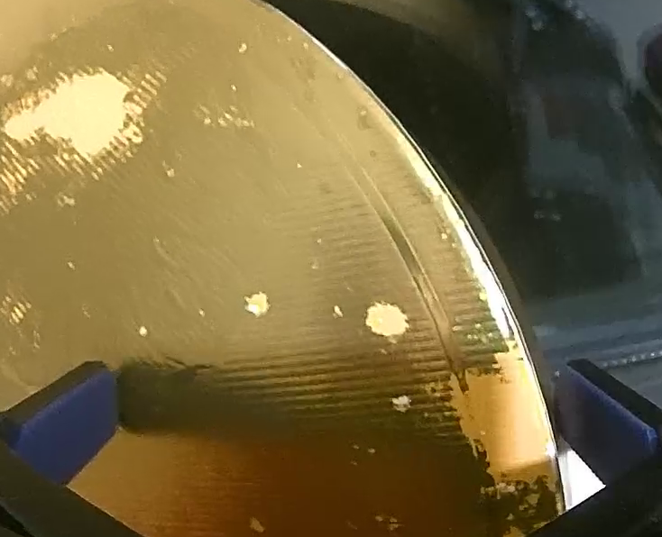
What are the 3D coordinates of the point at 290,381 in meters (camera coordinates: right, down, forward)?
(-0.007, 0.020, 0.118)

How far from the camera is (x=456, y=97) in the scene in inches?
9.33

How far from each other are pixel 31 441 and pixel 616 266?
22.8 centimetres

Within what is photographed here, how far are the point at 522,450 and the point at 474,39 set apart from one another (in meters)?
0.16

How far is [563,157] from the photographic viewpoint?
0.783ft

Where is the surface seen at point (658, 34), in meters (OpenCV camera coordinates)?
(0.115, -0.080, 0.206)

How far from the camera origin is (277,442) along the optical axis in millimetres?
118

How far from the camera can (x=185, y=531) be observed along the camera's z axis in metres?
0.12

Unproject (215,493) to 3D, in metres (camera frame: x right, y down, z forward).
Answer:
(-0.022, 0.042, 0.120)

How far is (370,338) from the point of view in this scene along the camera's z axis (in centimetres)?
11.4

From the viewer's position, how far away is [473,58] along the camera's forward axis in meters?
0.23

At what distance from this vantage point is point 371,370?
0.11 m

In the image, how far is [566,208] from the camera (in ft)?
0.81

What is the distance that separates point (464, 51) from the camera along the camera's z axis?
0.748 ft
